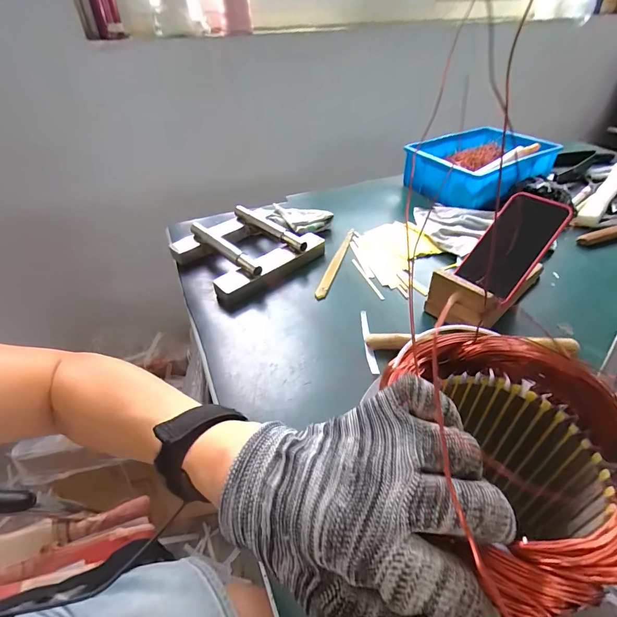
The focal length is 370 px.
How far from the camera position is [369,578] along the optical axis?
0.128m

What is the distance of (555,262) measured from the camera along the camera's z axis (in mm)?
596

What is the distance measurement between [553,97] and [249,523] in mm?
1948

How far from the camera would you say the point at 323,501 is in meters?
0.145

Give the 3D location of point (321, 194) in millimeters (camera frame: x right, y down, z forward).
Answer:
(28, -252, 807)

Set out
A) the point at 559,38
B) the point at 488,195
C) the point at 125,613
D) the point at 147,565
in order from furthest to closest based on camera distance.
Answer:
the point at 559,38 → the point at 488,195 → the point at 147,565 → the point at 125,613

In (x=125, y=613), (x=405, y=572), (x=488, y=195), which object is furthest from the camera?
(x=488, y=195)

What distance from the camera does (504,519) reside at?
130mm

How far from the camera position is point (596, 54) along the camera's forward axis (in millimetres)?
1389

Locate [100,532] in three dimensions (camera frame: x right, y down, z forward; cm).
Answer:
(-29.0, 31.1, 50.9)

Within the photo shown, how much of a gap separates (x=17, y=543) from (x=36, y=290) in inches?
50.08

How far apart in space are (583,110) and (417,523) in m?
2.037

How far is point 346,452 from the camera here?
160mm

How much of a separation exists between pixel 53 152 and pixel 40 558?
1.221m

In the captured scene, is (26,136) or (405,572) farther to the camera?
(26,136)

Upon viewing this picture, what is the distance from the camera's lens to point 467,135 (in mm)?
885

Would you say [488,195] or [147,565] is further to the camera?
[488,195]

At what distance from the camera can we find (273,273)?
0.555 m

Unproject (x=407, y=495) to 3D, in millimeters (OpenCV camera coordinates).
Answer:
(37, 70, 137)

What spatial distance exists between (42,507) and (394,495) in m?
0.552

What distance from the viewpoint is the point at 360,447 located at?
0.159 metres

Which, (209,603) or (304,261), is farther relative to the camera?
(304,261)

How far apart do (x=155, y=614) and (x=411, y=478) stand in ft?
1.385
